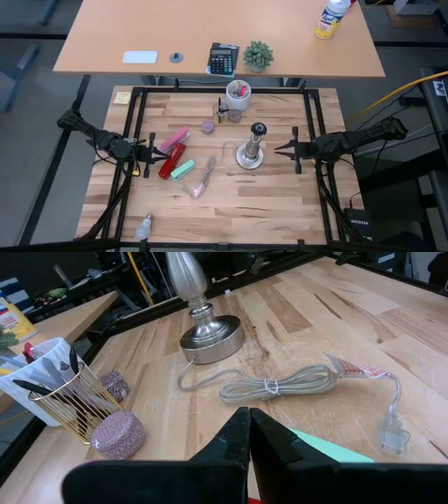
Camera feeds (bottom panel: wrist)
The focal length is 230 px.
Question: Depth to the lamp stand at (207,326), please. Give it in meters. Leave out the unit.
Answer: 0.426

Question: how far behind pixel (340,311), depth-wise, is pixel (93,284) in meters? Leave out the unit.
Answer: 1.390

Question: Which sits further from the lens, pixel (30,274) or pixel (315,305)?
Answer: pixel (30,274)

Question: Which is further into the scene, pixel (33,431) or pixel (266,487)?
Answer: pixel (33,431)

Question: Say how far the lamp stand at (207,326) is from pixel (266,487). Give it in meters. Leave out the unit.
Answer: 0.379

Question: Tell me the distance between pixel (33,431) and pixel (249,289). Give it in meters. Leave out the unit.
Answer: 0.616

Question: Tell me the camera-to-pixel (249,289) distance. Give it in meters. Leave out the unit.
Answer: 0.669

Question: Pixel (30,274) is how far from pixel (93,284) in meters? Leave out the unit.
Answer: 1.761

